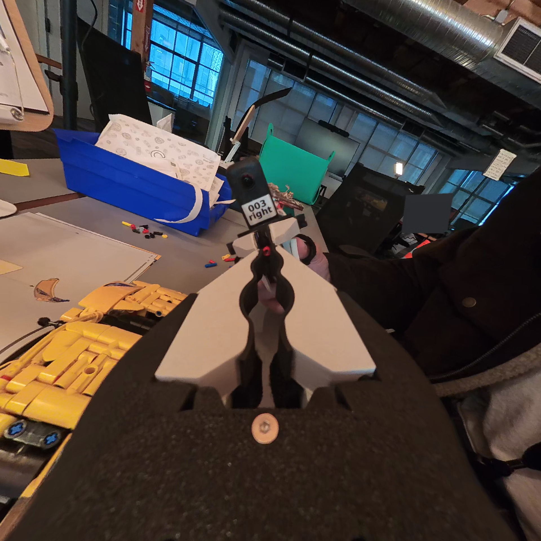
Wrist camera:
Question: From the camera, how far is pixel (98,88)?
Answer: roughly 96.4 centimeters

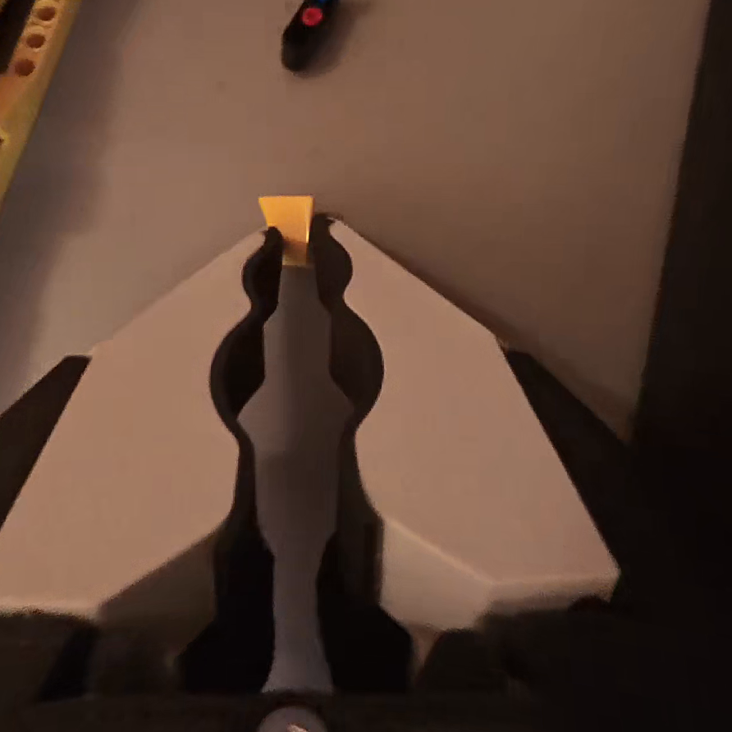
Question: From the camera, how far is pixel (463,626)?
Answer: roughly 7.1 centimeters

